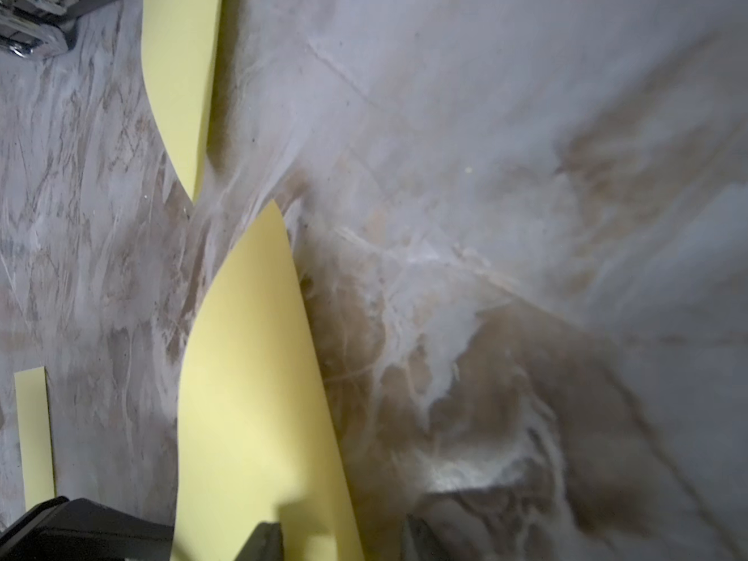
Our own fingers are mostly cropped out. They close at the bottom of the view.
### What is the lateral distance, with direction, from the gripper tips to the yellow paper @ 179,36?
left: 61 mm

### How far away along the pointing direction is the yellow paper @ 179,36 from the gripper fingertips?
103 mm

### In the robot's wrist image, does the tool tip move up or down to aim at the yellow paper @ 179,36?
up

